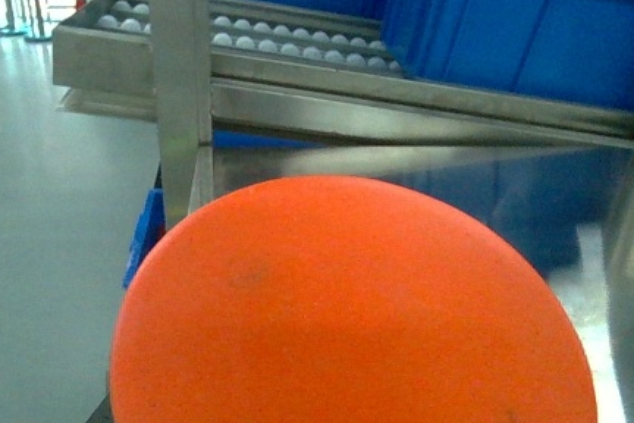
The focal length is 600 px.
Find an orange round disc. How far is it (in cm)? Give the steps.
Location: (352, 388)
Opposite edges: (110, 379), (590, 379)
Size in the image = 590 − 110 = 480 px
Actual size ≈ 5.2 cm
Distance from the camera = focal length × actual size ÷ size in the image = 600 × 5.2 ÷ 480 = 6.5 cm
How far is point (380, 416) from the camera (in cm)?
6.1
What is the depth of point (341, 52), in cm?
104.3
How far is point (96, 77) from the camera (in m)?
0.730
